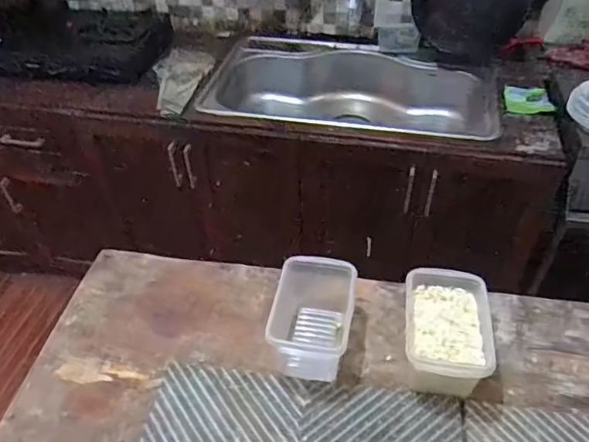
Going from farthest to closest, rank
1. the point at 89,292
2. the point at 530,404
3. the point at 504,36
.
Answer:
the point at 504,36
the point at 89,292
the point at 530,404

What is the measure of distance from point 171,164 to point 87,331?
80.9 centimetres

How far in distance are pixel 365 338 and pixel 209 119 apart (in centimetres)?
92.6

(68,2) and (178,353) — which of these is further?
(68,2)

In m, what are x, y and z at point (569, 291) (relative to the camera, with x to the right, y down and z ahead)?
(0.739, 0.190, 1.374)

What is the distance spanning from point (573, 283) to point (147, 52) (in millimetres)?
1472

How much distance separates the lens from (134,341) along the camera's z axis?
76.0 cm

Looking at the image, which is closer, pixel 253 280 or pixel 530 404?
pixel 530 404

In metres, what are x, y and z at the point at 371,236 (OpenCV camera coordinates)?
(0.223, 0.046, 1.481)

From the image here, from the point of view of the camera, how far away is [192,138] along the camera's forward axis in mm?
1481

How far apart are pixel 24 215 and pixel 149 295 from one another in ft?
4.338

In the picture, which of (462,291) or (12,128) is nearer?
(462,291)

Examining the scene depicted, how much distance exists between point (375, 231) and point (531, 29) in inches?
30.85

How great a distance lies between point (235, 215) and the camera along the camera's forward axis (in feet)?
5.195

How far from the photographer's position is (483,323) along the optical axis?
2.161 ft

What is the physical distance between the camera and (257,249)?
5.257 feet

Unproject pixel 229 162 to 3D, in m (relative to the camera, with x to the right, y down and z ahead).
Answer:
(-0.194, -0.174, 1.518)

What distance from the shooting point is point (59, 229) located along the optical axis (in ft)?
6.127

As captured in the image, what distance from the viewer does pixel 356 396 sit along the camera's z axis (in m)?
0.673

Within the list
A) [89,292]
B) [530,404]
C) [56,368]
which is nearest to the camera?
[530,404]

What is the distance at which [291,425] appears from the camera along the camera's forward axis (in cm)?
64.9

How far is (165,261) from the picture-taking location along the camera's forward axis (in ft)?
2.876

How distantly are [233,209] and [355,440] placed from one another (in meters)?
1.029
